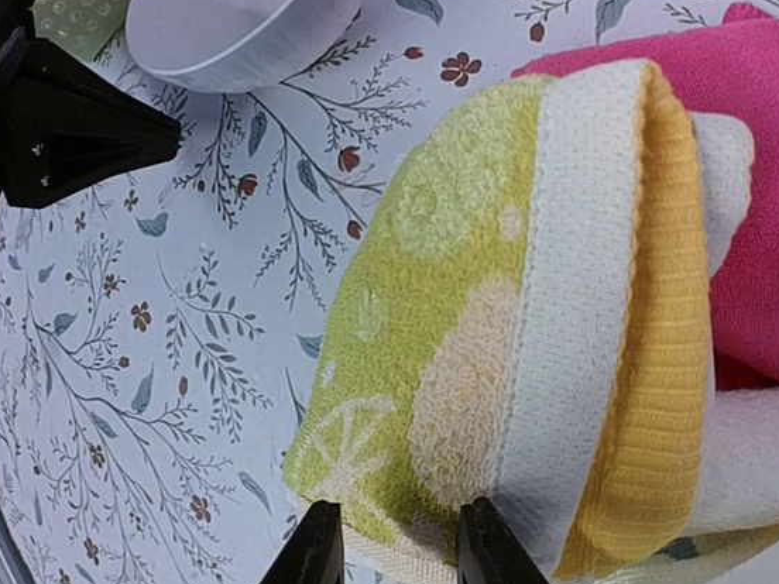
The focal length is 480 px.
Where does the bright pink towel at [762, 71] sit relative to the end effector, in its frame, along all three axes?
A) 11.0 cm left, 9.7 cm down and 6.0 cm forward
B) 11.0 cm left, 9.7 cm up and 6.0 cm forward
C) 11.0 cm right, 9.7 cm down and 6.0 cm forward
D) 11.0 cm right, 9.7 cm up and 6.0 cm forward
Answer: D
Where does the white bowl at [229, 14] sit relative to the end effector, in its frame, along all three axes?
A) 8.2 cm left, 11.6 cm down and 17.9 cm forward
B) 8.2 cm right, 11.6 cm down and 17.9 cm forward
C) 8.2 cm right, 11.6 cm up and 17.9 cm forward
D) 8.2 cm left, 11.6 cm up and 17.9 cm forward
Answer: D
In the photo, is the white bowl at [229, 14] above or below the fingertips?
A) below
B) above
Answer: B
